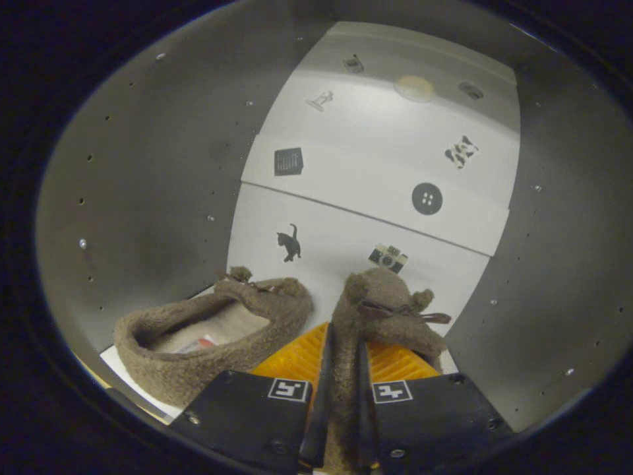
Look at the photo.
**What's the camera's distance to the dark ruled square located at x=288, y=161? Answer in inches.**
10.0 inches.

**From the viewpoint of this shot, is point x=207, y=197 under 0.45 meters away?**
Yes.

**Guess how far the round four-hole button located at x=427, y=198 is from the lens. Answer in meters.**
0.225 meters.

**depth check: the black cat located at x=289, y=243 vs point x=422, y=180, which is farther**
The black cat located at x=289, y=243.

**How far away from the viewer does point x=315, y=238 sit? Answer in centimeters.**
26.2 centimeters.

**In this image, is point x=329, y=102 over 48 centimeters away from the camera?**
No.

